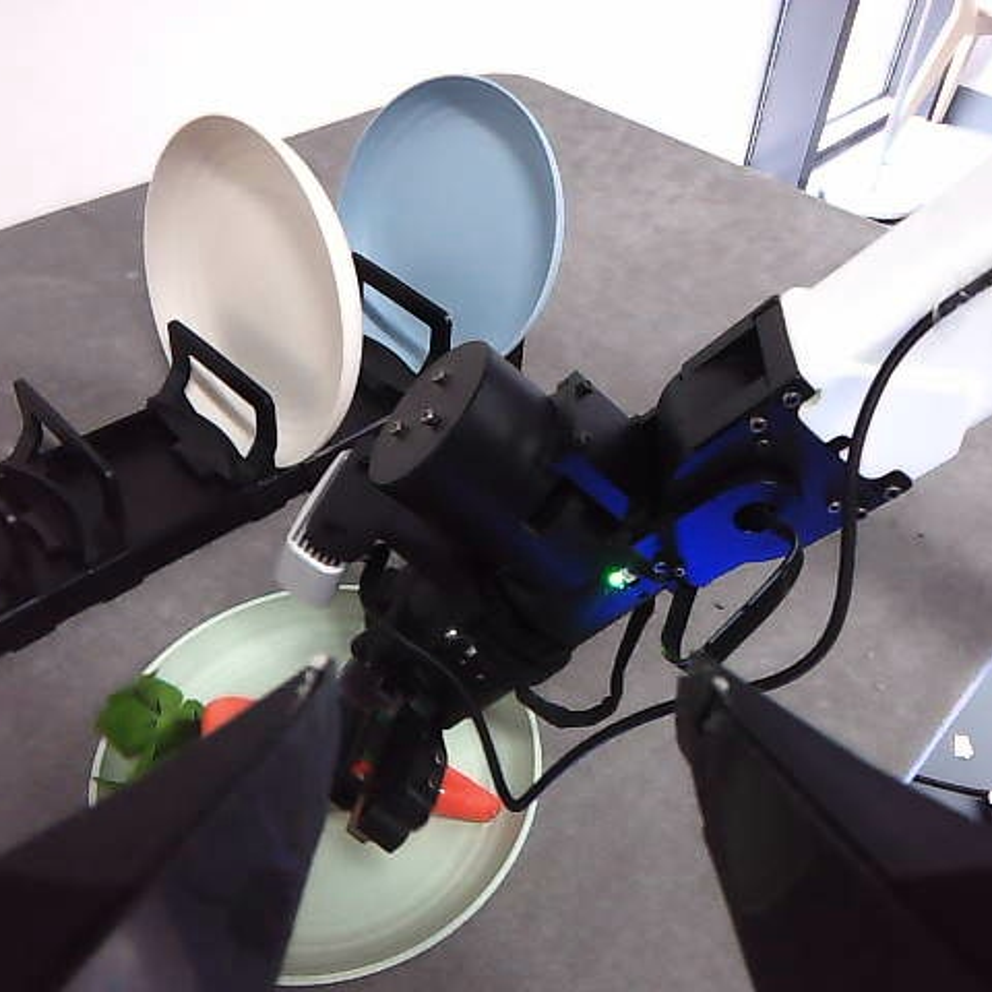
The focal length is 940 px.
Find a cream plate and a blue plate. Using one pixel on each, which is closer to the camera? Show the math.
Cream plate: at (238, 280), depth: about 58.2 cm
Blue plate: at (466, 197), depth: about 65.5 cm
Comparison: 58.2 < 65.5
Answer: cream plate
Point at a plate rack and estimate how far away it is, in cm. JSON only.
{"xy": [65, 507], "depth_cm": 53.6}
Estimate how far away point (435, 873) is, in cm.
41.9
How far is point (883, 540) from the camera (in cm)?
59.0
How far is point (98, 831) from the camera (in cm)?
8.5
